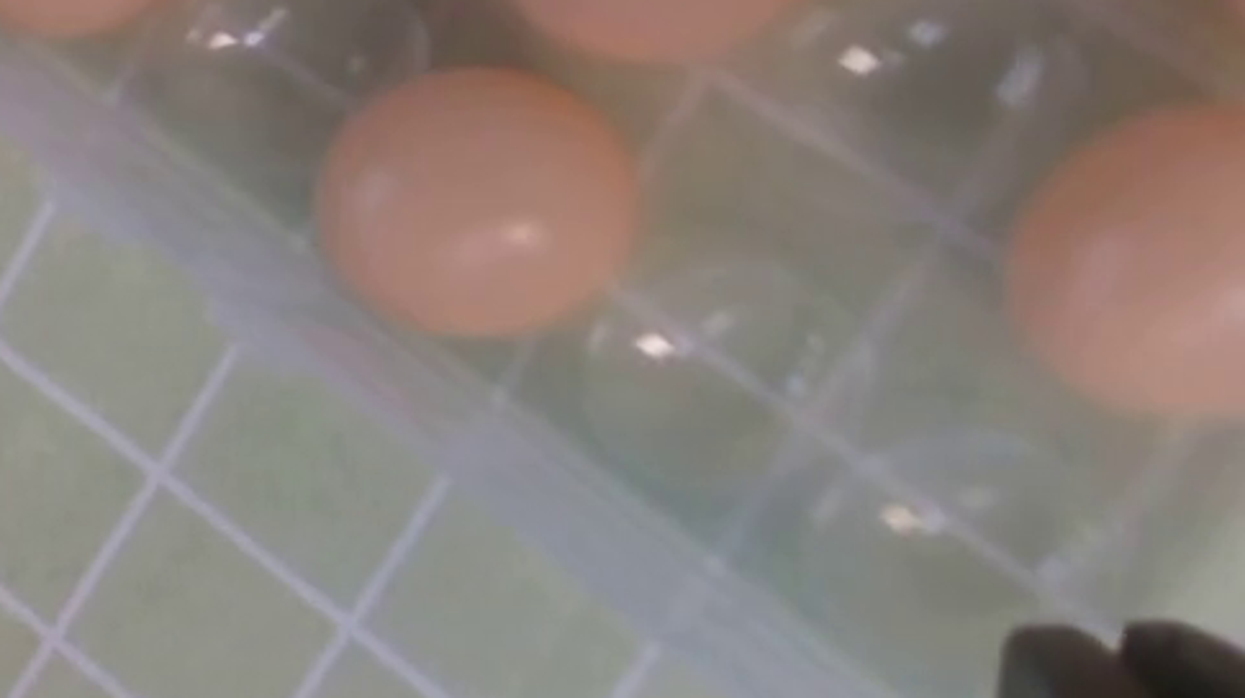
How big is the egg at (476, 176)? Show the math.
Real size ~ 4.1 cm
Endpoints: (476, 70), (476, 334)
Apparent size = 334 - 70 = 264 px
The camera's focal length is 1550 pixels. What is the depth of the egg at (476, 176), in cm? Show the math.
Distance from the camera = focal length * real size / apparent size = 1550 * 4.1 / 264 = 24.1 cm
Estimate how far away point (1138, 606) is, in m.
0.254
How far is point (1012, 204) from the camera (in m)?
0.254
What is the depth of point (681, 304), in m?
0.272
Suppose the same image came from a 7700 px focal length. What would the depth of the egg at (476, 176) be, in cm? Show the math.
Distance from the camera = focal length * real size / apparent size = 7700 * 4.1 / 264 = 119.6 cm
